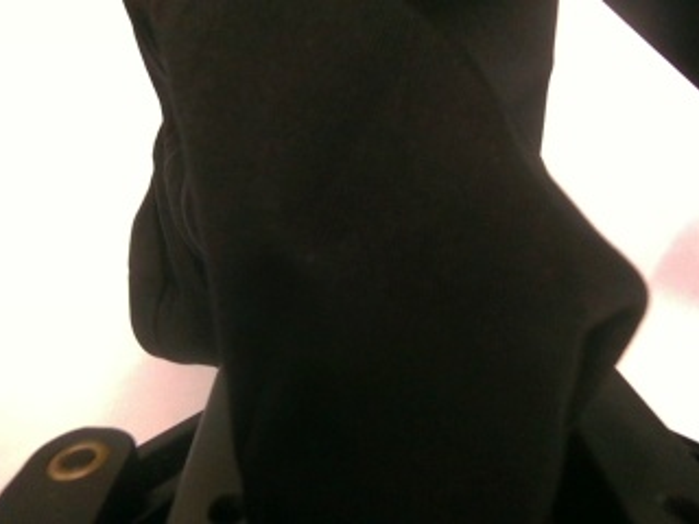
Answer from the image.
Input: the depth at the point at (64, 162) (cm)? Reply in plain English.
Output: The camera sees the point at (64, 162) at a depth of 24.8 centimeters.
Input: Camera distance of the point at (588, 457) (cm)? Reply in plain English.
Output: The point at (588, 457) is at a depth of 6.2 centimeters.
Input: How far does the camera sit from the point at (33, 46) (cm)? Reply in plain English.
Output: Seen from the camera, the point at (33, 46) lies at a depth of 26.8 centimeters.
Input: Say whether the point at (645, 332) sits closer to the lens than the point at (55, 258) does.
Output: no
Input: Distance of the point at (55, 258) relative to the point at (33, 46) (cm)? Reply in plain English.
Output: The distance separating the point at (33, 46) and the point at (55, 258) is roughly 13.4 centimeters.
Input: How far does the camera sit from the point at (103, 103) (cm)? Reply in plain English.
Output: The point at (103, 103) has a depth from the camera of 26.8 centimeters.
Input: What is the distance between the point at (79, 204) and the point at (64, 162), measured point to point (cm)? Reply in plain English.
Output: In the real scene, the point at (79, 204) and the point at (64, 162) are separated by 2.6 centimeters, point to point.
